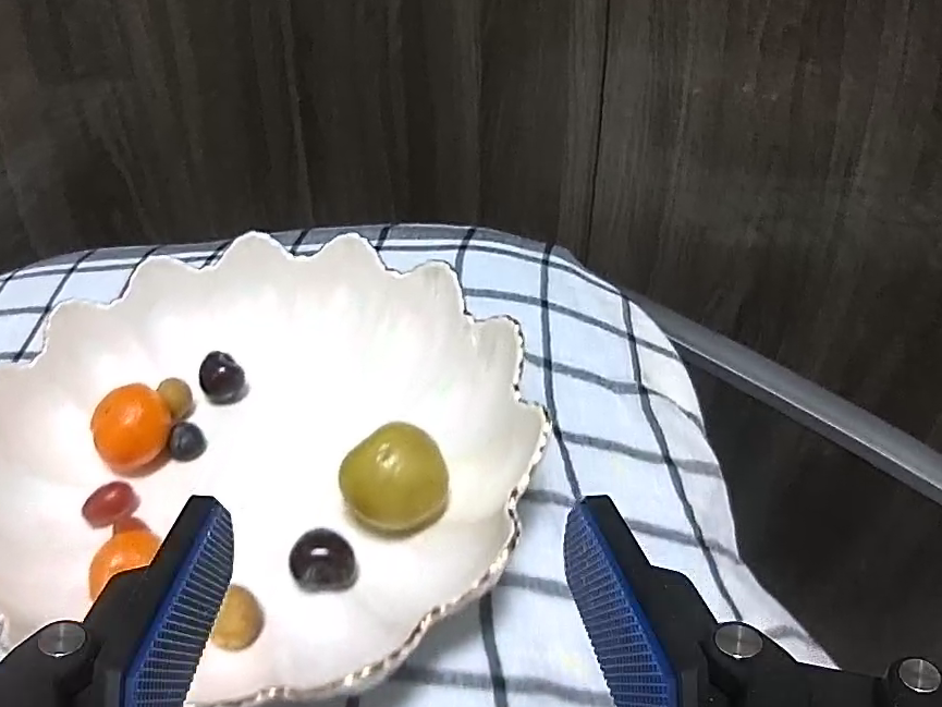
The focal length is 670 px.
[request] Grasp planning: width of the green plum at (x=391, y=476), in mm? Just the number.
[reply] 48
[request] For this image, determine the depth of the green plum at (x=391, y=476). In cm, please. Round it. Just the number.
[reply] 28
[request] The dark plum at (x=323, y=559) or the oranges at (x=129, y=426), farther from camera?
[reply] oranges
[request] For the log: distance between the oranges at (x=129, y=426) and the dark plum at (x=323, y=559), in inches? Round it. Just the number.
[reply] 5
